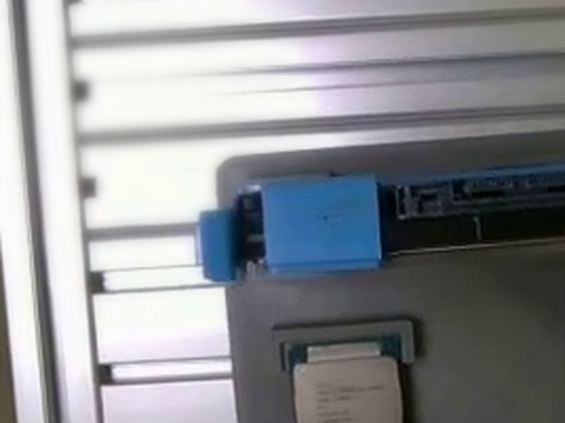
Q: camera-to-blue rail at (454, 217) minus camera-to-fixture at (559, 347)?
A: -5.6 inches.
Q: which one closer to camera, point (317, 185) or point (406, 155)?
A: Point (317, 185).
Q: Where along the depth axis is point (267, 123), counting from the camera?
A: 13.3 inches.
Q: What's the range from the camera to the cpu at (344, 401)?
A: 12.5 inches.
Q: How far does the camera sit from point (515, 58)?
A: 13.0 inches.
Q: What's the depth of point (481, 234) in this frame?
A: 7.2 inches.
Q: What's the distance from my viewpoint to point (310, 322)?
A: 13.0 inches.
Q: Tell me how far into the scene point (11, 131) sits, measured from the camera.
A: 13.4 inches.
